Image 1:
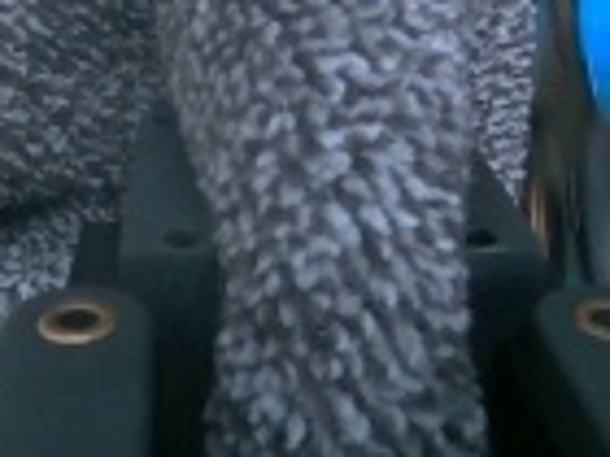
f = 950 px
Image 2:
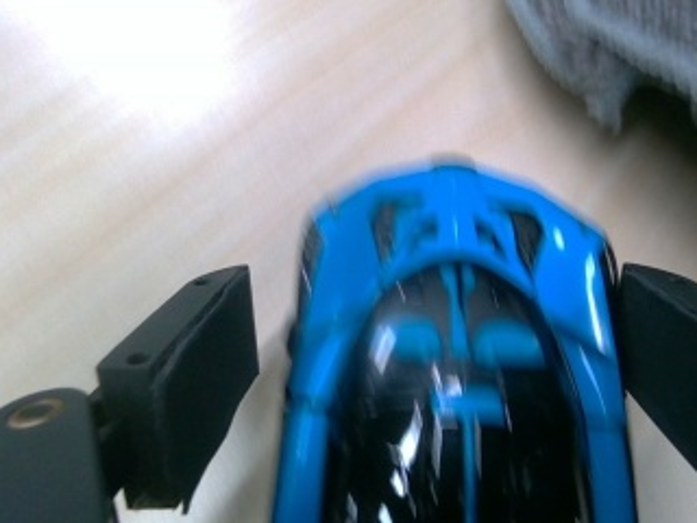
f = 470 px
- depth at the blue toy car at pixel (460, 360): 73 mm
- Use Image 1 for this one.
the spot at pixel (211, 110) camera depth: 76 mm
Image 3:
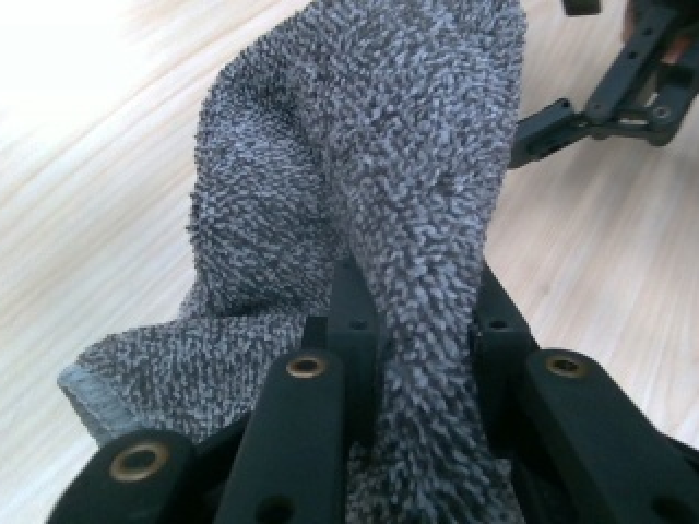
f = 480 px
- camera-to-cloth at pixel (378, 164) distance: 82 mm
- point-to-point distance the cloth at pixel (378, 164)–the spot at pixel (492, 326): 33 mm
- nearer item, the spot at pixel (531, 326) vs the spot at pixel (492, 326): the spot at pixel (492, 326)
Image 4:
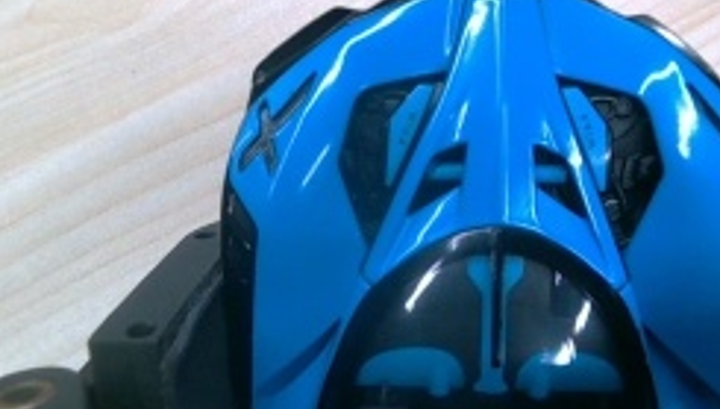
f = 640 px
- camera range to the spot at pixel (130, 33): 181 mm
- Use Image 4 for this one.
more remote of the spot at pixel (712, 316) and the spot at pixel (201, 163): the spot at pixel (201, 163)
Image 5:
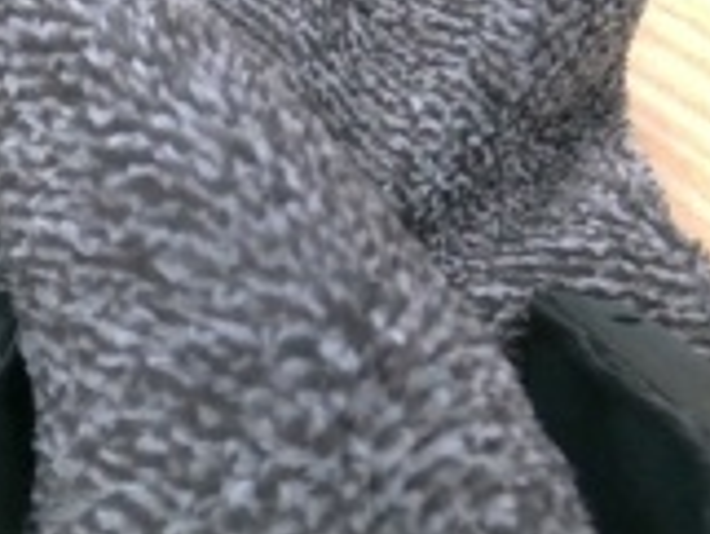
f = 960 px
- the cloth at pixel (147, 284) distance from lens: 74 mm
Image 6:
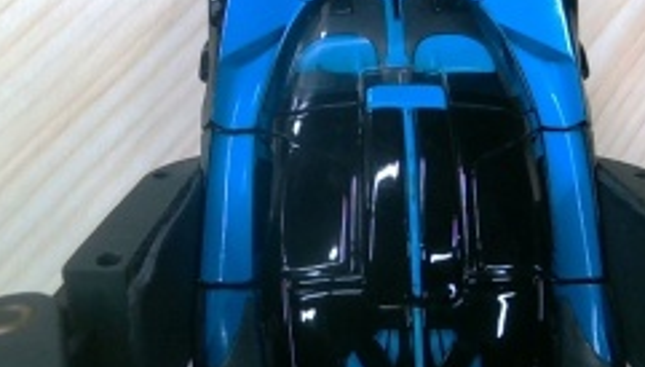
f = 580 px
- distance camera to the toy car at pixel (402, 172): 77 mm
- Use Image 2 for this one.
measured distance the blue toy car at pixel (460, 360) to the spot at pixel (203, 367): 39 mm
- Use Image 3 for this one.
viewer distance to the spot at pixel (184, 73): 248 mm
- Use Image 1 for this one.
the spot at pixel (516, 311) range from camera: 77 mm
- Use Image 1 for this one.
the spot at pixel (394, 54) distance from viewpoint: 72 mm
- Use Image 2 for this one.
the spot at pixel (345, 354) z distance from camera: 76 mm
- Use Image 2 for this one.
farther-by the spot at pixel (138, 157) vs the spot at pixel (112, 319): 20 mm
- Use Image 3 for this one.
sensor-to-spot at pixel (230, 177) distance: 106 mm
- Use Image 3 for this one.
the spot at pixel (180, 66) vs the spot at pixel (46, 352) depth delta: 67 mm
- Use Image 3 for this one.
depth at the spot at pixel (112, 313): 193 mm
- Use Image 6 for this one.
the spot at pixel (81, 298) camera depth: 65 mm
